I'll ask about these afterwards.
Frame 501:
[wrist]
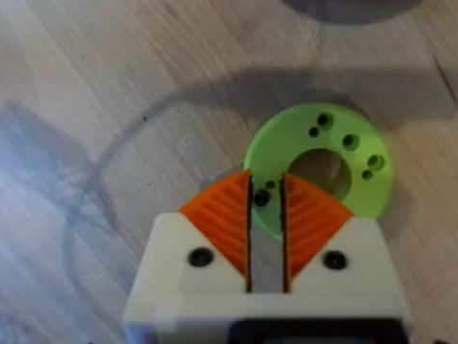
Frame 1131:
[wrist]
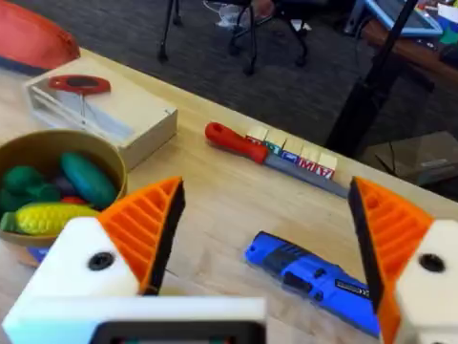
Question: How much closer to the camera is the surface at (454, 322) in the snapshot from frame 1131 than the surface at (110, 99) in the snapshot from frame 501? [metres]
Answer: 0.128 m

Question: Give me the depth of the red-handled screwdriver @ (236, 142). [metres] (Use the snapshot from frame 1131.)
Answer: Approximately 0.545 m

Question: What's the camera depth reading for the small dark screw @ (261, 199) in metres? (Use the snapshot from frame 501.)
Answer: Approximately 0.196 m

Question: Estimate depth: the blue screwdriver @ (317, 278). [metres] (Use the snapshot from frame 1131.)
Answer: Approximately 0.402 m

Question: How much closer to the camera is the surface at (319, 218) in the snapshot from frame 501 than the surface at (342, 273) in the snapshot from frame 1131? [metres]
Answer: 0.246 m

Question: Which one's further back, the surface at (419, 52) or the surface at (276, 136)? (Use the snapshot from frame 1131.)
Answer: The surface at (419, 52)

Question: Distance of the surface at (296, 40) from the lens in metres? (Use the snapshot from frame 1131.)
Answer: Approximately 2.715 m

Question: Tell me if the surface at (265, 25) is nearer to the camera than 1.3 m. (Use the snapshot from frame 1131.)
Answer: No

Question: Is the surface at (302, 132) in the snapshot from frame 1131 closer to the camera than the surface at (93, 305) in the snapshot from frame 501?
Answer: No

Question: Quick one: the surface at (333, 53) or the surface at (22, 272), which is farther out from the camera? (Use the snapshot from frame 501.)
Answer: The surface at (22, 272)

